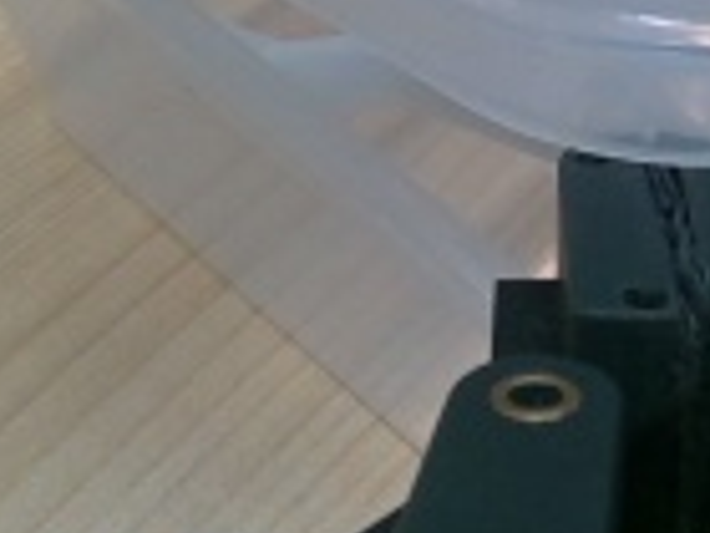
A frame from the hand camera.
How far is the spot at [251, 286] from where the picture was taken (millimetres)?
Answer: That's 236 mm.
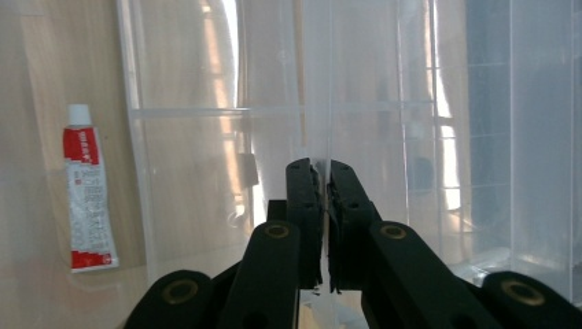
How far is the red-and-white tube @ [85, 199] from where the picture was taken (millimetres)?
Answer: That's 233 mm.
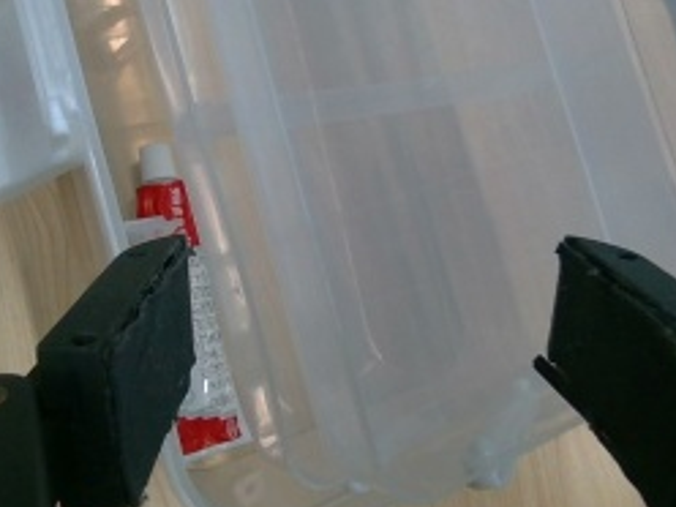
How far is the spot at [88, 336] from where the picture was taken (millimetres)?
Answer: That's 70 mm.
